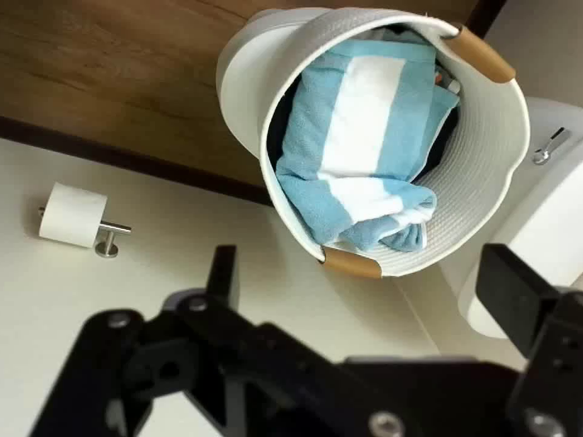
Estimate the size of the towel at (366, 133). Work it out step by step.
Actual span ~ 31.0 cm
Opposite edges: (345, 238), (386, 40)
Apparent span = sqrt((386 - 345)**2 + (238 - 40)**2) = 202 px
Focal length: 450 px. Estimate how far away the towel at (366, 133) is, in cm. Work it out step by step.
Depth = focal length * actual span / apparent span = 450 * 31.0 / 202 = 69.1 cm
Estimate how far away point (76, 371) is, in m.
0.091
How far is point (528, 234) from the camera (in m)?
0.802
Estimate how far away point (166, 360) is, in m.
0.113
